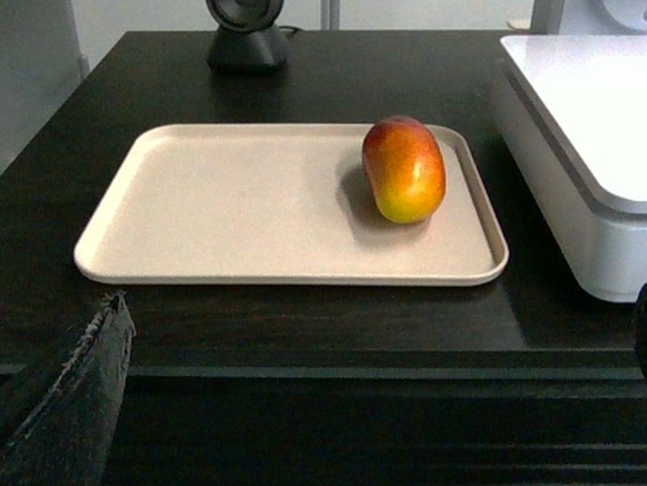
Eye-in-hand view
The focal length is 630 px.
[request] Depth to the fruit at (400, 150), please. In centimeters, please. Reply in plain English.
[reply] Looking through the camera, the fruit at (400, 150) is about 46.3 cm away.
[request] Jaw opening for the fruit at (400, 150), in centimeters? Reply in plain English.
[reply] The physical width of the fruit at (400, 150) comes out to 5.7 cm.
